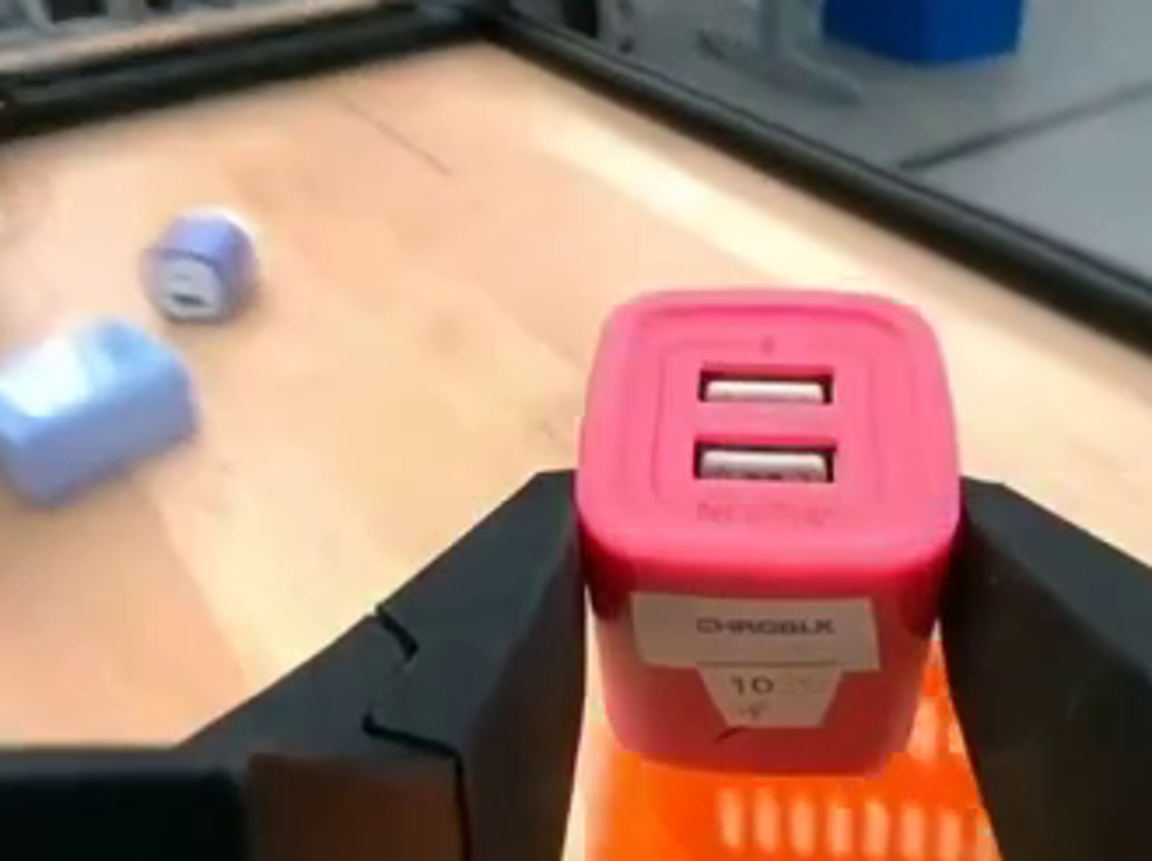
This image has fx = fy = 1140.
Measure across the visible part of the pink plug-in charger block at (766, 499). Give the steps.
Real size ≈ 4.7 cm
Edges: (766, 292), (766, 771)
Size in pixels = 771 − 292 = 479 px
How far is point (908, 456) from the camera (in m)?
0.100
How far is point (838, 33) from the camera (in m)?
3.532
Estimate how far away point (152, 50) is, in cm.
66.4
